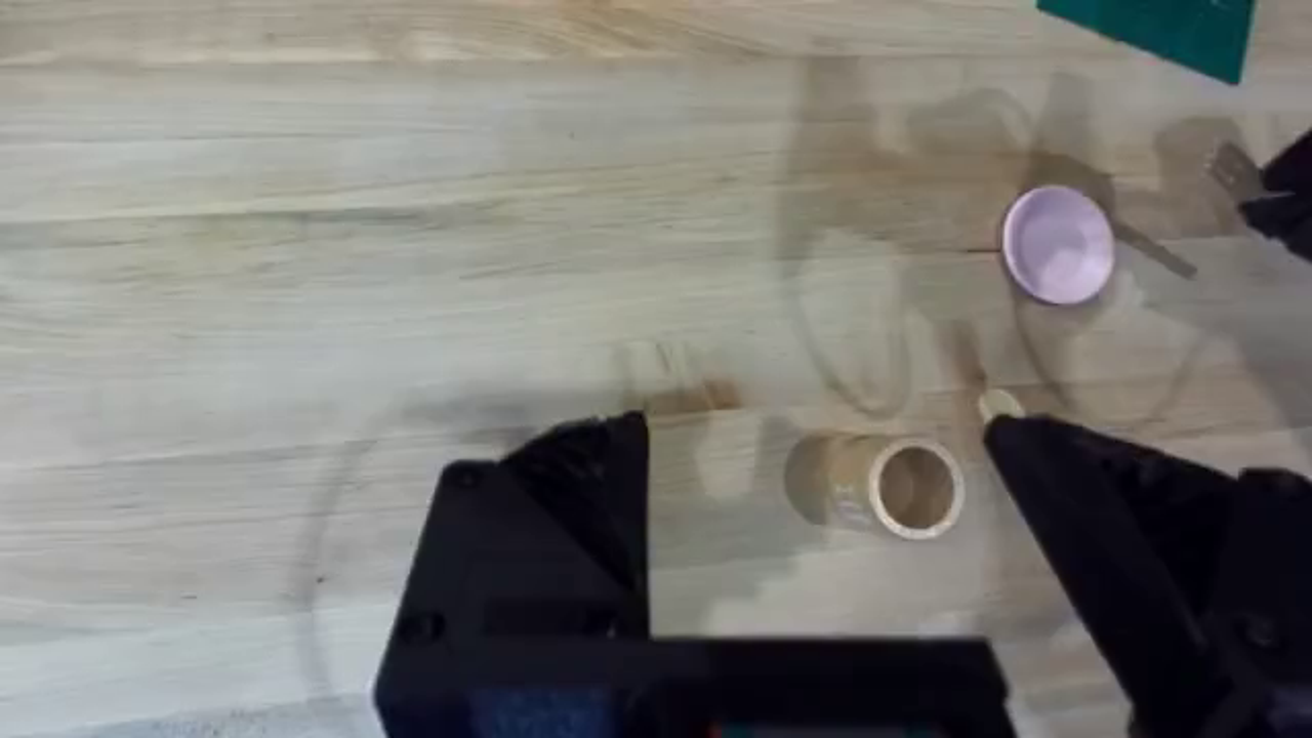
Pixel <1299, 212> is 12.5cm above the table.
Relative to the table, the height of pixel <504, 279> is 0.0cm.
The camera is 44.8cm above the table.
